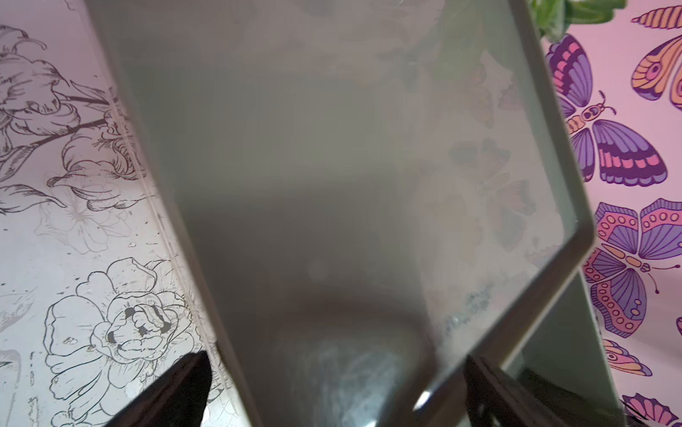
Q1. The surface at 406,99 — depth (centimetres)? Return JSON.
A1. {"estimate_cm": 10.5}

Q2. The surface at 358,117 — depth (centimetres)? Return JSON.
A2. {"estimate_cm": 9.3}

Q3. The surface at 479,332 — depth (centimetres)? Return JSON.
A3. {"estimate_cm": 11.3}

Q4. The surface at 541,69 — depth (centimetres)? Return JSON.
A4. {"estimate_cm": 16.0}

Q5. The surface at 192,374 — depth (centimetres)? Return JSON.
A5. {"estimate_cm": 8.4}

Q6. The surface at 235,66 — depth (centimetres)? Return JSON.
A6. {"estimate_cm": 7.2}

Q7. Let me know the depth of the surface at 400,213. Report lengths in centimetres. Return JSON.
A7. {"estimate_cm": 9.8}

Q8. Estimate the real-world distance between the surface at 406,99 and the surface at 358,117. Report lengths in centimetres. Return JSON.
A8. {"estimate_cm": 2.5}

